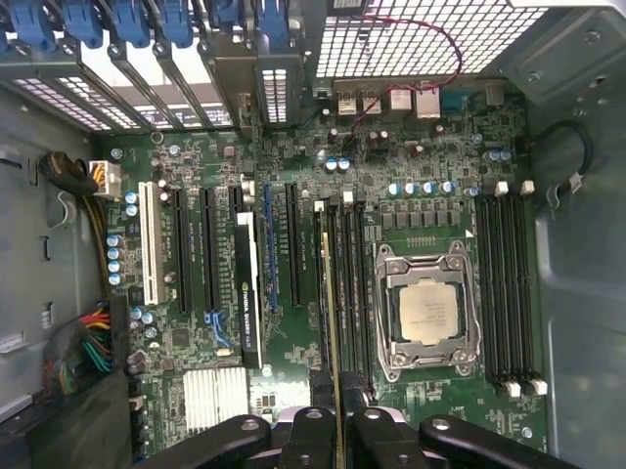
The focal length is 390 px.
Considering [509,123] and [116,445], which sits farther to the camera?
[509,123]

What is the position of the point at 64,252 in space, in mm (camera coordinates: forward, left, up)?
(239, 155, -8)

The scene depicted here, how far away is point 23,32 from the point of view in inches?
6.42

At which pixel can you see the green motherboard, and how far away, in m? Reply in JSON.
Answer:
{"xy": [293, 362], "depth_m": 0.286}

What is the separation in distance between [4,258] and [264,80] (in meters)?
0.158

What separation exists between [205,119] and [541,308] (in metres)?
0.285

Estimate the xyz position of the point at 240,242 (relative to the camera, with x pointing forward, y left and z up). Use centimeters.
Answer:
(21.7, 4.1, -0.2)

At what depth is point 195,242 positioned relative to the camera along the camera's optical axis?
11.16 inches

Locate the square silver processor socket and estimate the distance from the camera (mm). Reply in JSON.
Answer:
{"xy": [427, 313], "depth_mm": 285}

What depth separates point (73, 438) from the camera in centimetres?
19.3

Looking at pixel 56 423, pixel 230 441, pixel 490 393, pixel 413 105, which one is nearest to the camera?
pixel 230 441

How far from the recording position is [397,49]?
0.719ft

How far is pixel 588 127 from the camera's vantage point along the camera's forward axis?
0.792 feet

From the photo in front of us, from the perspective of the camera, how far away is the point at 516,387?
0.909 feet

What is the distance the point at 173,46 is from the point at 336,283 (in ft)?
0.602

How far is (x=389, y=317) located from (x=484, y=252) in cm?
8.8

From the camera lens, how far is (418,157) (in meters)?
0.295

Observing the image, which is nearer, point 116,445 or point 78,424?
point 78,424

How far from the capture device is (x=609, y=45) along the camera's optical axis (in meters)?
0.183
